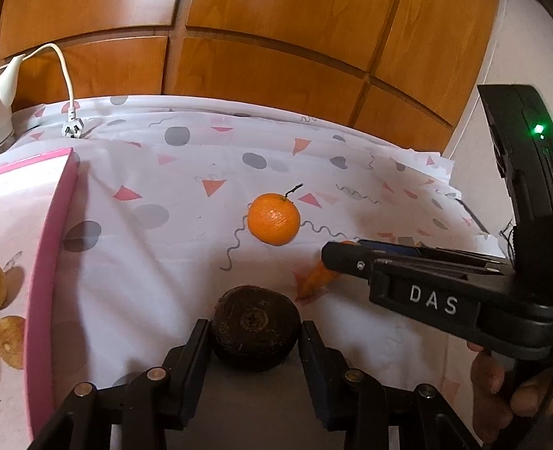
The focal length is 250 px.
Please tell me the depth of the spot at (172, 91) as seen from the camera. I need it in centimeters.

Around 38.3 centimeters

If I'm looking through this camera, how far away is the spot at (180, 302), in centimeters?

Around 13.0 centimeters

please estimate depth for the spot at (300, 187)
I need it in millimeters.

Around 289 millimeters

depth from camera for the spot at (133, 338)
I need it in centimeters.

Around 10.3 centimeters

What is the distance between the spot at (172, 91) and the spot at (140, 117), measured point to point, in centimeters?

Around 9.0 centimeters

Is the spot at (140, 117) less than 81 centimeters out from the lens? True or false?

True

